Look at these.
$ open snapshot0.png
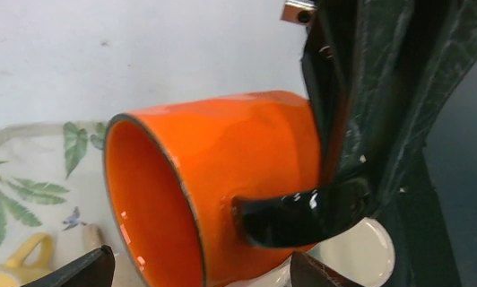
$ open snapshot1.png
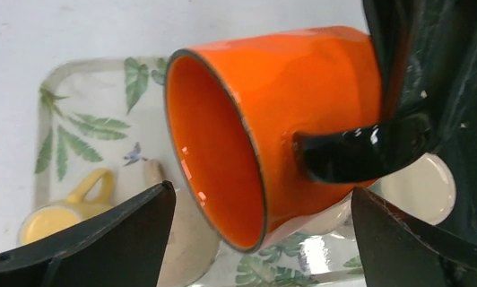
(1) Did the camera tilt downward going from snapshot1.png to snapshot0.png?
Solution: no
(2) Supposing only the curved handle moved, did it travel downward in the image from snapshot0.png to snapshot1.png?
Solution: no
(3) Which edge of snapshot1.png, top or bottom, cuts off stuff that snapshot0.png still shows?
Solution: top
